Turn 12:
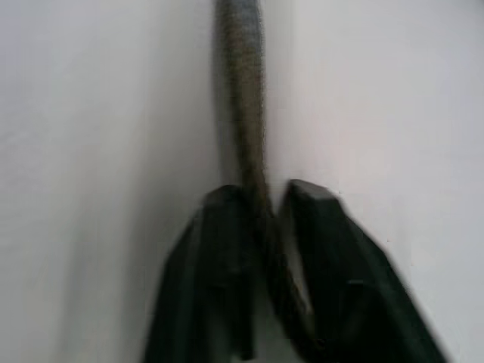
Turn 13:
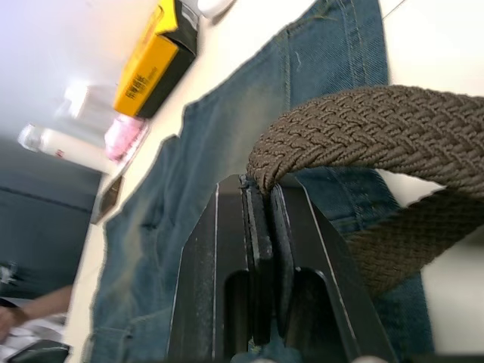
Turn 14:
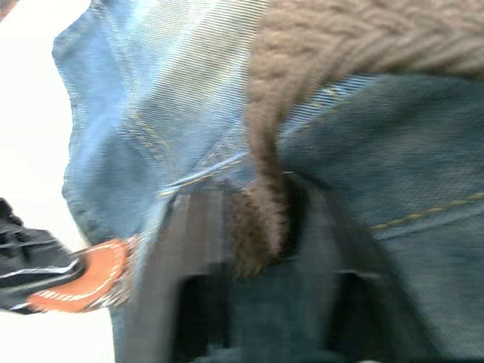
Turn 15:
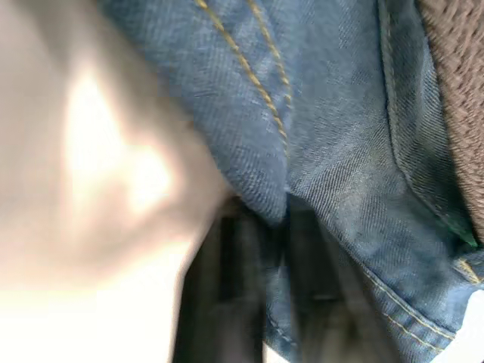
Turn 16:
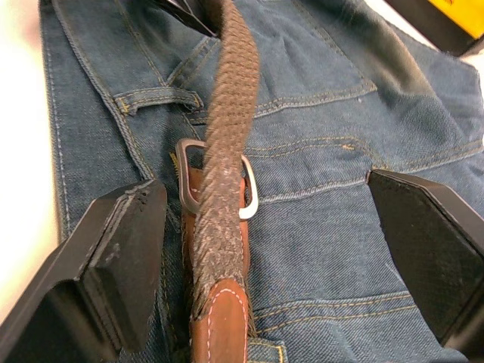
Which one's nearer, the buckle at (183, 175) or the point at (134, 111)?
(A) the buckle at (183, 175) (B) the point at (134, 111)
A
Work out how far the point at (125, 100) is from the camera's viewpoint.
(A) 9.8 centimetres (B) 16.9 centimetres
B
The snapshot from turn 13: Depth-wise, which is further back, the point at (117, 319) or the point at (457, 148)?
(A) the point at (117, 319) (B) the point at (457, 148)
A
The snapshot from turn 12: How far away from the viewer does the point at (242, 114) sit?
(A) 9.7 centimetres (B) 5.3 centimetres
A
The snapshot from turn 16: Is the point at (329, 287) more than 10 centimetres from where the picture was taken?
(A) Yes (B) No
A
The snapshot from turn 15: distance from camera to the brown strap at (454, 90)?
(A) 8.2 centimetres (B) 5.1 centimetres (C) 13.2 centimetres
A
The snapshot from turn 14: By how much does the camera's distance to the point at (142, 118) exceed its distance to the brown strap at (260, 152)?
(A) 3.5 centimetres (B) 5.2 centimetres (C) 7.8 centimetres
C
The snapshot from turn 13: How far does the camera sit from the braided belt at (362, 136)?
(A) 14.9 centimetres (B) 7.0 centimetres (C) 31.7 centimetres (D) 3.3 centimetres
B
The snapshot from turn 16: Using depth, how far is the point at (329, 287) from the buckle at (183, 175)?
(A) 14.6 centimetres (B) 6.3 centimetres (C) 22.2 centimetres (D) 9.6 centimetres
D
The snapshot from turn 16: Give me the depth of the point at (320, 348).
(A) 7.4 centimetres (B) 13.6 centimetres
B
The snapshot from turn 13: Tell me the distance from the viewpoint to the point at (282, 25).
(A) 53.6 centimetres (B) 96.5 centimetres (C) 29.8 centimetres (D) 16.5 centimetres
C
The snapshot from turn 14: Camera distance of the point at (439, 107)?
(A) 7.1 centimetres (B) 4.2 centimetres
A
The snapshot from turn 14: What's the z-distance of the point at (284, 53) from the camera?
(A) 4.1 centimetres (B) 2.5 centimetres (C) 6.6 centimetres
C
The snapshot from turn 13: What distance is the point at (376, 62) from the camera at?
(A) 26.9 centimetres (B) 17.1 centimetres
B
